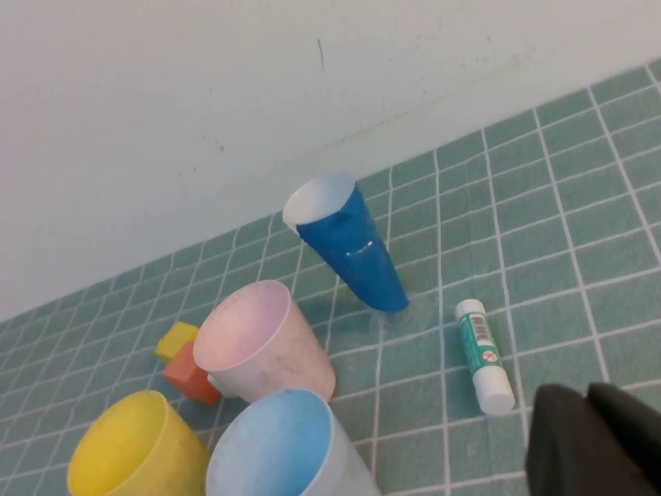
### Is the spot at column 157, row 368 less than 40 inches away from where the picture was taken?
yes

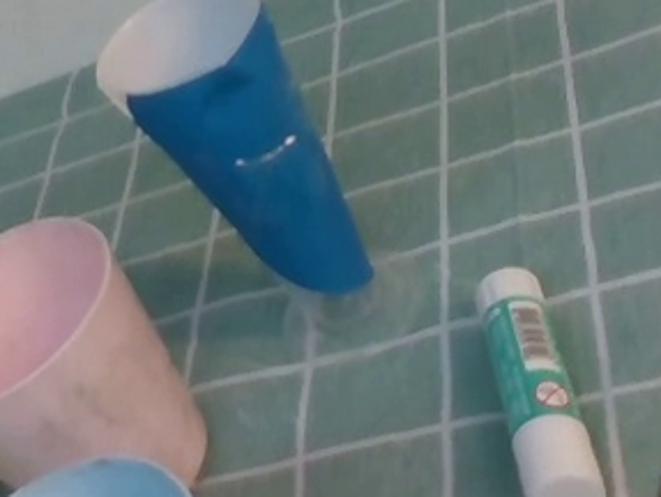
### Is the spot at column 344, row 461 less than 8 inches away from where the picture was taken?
no

